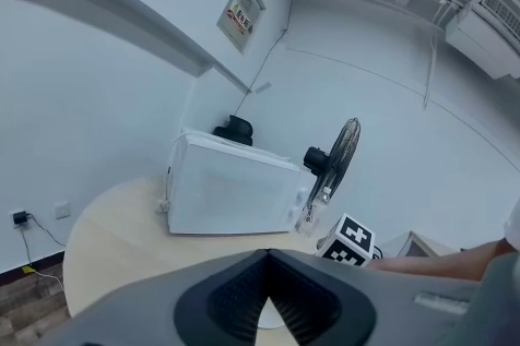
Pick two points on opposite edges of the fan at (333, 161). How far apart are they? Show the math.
True size ≈ 33.8 cm
Edges: (308, 149), (347, 169)
Apparent size = √((347 - 308)² + (169 - 149)²) = 44 px
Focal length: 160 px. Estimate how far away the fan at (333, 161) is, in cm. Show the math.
Distance from the camera = focal length × true size / apparent size = 160 × 33.8 / 44 = 122.9 cm
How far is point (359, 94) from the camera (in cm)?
144.5
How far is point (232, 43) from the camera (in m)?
1.10
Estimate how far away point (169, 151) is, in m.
1.22
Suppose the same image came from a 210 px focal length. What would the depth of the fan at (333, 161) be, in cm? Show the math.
Distance from the camera = focal length × true size / apparent size = 210 × 33.8 / 44 = 161.3 cm
